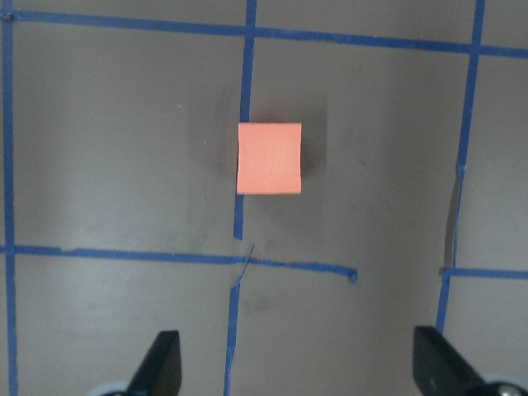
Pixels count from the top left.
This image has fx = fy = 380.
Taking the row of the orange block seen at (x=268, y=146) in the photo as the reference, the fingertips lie below it.
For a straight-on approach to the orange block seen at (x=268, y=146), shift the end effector 1.1 centimetres left and 8.6 centimetres up.
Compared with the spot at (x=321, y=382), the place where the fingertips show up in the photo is higher.
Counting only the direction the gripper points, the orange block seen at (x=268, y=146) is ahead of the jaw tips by 19.9 centimetres.
